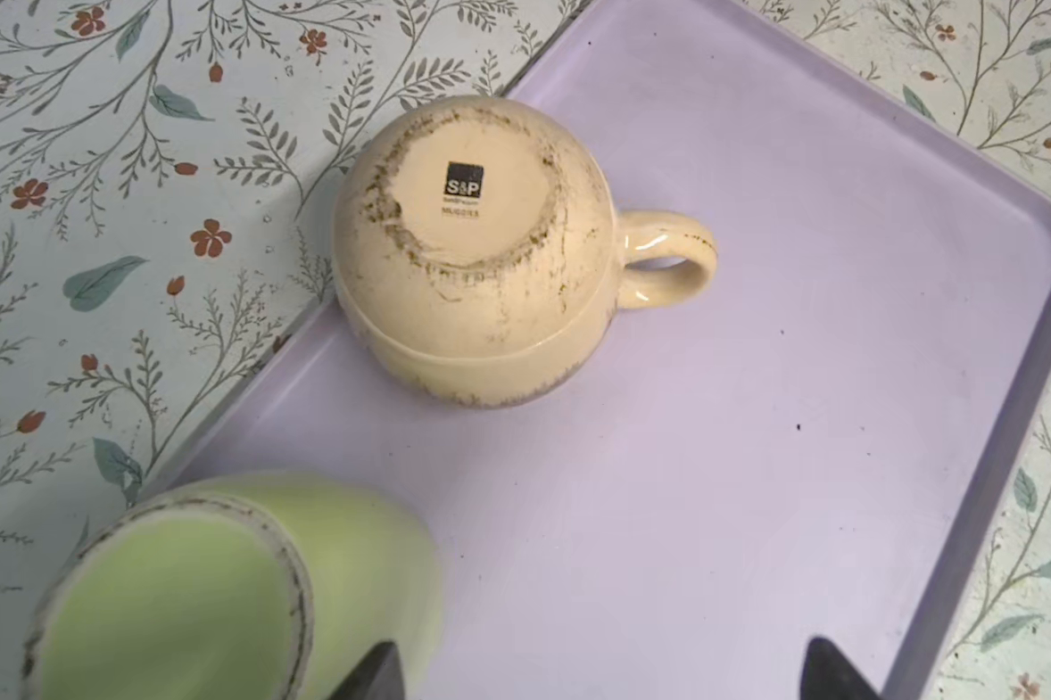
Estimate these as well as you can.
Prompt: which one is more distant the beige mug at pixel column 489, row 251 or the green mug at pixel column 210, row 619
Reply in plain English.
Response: Measured from the camera, the farther of the beige mug at pixel column 489, row 251 and the green mug at pixel column 210, row 619 is the beige mug.

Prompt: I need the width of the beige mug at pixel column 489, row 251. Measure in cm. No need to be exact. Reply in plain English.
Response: Edge to edge, the beige mug at pixel column 489, row 251 spans 9 centimeters.

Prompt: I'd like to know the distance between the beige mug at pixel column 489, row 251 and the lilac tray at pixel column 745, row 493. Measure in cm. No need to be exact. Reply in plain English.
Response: Between the beige mug at pixel column 489, row 251 and the lilac tray at pixel column 745, row 493, the distance is 14 centimeters.

